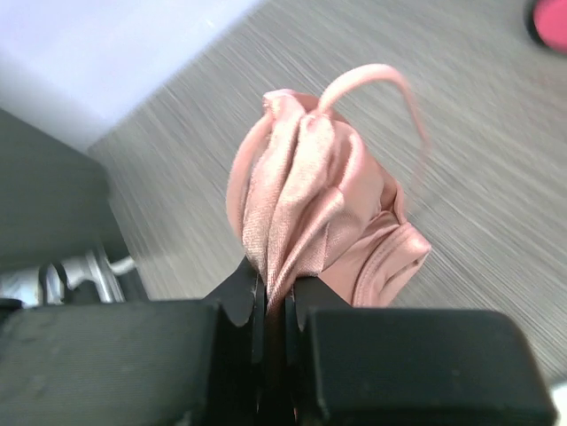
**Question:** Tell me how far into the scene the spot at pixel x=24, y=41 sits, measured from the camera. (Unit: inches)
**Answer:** The camera is 14.4 inches from the spot at pixel x=24, y=41.

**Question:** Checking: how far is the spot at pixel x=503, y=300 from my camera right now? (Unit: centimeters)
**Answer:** It's roughly 22.8 centimeters from the lens.

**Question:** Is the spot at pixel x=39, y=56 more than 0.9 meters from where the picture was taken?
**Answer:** No.

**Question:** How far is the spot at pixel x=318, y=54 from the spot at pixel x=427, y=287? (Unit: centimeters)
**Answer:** Just about 26.8 centimeters.

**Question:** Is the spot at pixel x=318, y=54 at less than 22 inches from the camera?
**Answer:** Yes.

